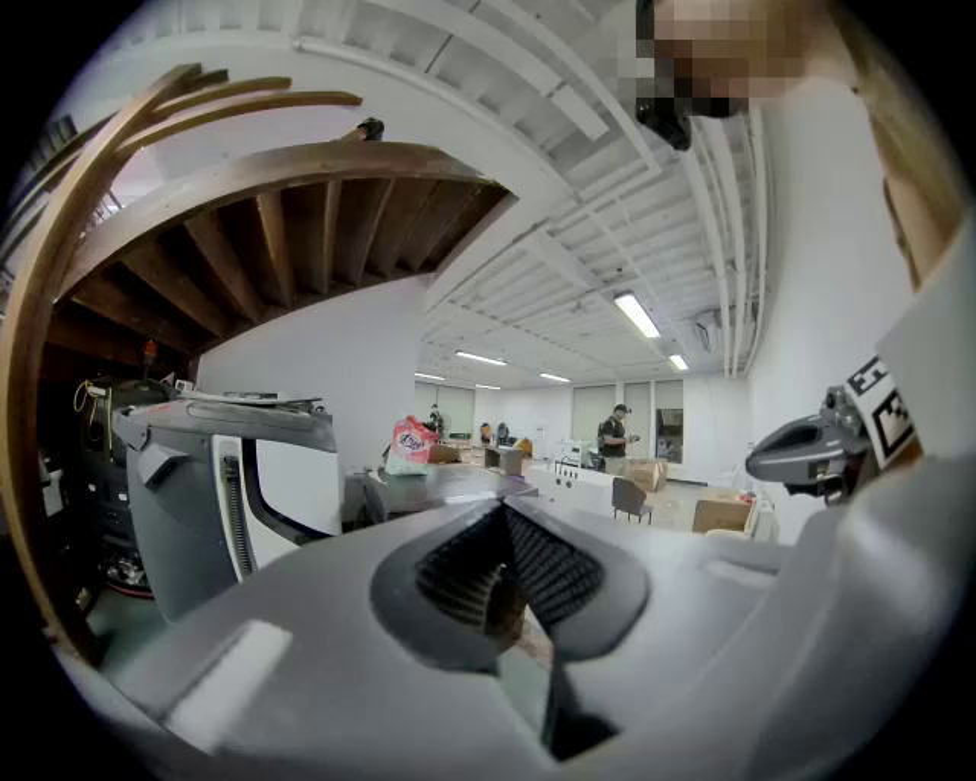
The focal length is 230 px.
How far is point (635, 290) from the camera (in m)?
2.180
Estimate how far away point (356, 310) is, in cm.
167.4
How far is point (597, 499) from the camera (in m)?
2.777
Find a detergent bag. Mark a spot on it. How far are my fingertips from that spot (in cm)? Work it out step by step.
Where the fingertips would meet: at (510, 491), depth ≈ 11.0 cm
Detergent bag: at (412, 443), depth ≈ 94.7 cm
Ahead = object depth - fingertip depth = 94.7 - 11.0 = 83.7 cm
Right of the fingertips ≈ -36.2 cm
Down from the fingertips ≈ 19.3 cm
Total distance = sqrt(ahead^2 + right^2 + down^2) = sqrt(83.7^2 + (-36.2)^2 + 19.3^2) = 93.2 cm
